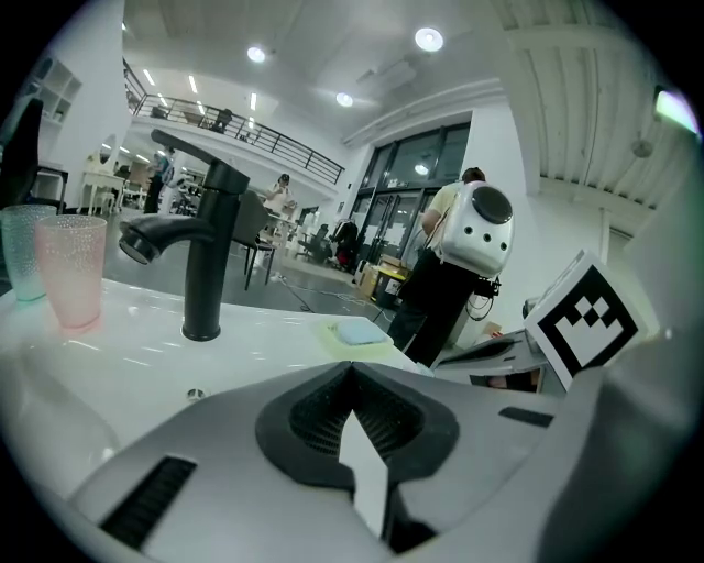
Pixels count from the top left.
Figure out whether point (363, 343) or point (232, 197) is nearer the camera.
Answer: The closer one is point (232, 197).
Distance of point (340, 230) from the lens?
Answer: About 4.47 meters.
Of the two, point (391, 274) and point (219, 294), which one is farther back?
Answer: Point (391, 274) is the farther one.
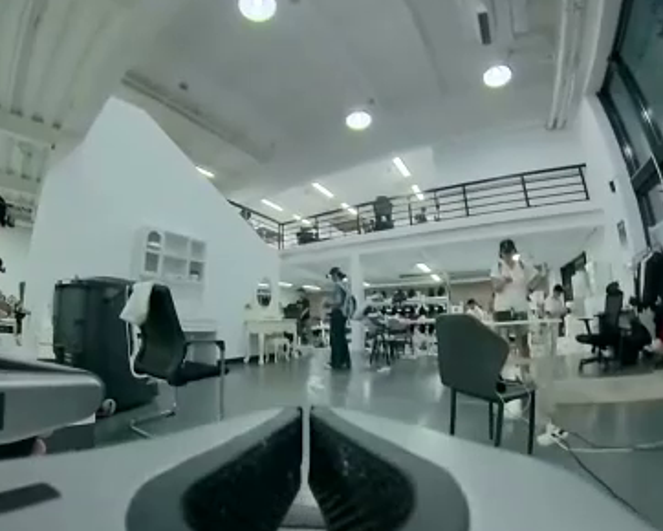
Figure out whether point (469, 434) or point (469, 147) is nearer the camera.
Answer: The closer one is point (469, 434).
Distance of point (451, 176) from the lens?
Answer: About 6.15 meters.
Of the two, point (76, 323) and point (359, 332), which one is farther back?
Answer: Point (359, 332) is the farther one.
